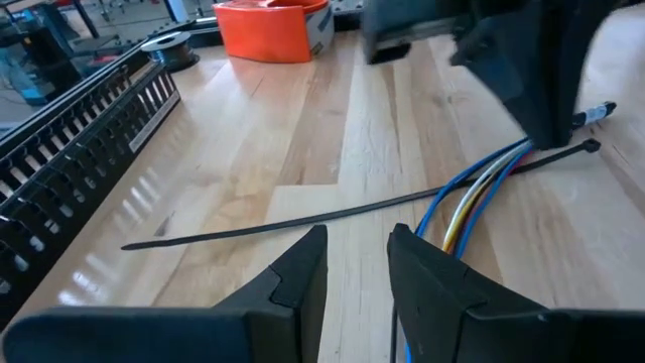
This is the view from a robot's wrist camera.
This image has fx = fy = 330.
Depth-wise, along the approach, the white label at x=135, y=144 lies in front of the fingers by 0.19 m.
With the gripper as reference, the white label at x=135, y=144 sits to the left.
